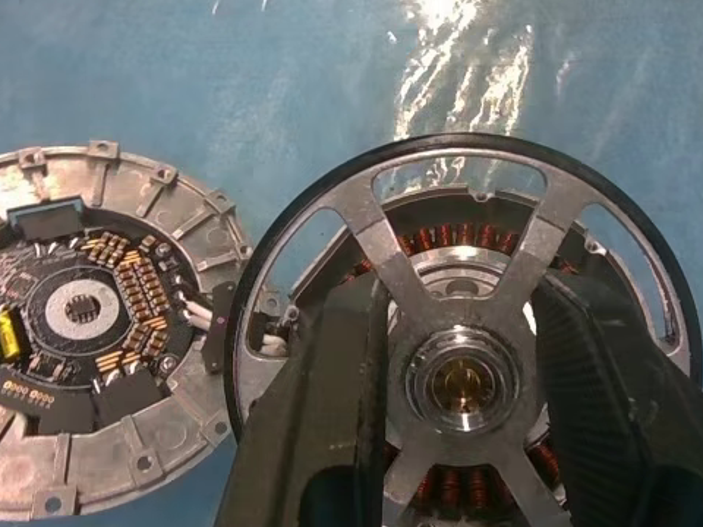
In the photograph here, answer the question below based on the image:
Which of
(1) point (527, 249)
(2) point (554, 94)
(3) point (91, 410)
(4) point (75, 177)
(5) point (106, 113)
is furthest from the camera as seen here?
(5) point (106, 113)

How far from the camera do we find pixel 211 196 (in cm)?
16.2

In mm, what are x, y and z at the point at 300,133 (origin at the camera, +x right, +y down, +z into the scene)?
(-19, -51, 226)

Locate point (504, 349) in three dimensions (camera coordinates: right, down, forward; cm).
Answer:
(2.4, 1.4, 9.0)

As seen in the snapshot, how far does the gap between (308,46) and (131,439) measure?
0.187m

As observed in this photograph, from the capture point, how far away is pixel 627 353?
68 millimetres

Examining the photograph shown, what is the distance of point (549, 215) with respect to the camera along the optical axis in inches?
3.63

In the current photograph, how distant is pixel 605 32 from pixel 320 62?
12.1cm

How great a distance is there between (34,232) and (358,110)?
0.128m

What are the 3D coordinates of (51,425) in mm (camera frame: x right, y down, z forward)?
(-63, 34, 126)

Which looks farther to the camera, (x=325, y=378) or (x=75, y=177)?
(x=75, y=177)

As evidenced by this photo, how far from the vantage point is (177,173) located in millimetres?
161

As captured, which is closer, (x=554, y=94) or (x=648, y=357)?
(x=648, y=357)

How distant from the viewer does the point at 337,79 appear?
0.241 meters

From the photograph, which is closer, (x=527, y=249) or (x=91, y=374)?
(x=527, y=249)

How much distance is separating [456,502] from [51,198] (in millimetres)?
119

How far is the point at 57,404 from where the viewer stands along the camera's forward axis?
0.424 ft

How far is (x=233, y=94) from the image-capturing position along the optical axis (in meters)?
0.245

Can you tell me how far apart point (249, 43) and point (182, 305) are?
6.26 inches

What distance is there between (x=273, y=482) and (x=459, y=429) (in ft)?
0.133

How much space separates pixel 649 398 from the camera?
6.4 cm

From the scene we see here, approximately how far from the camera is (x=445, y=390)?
93 mm

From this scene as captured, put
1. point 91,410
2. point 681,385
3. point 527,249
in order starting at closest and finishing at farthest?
point 681,385 → point 527,249 → point 91,410
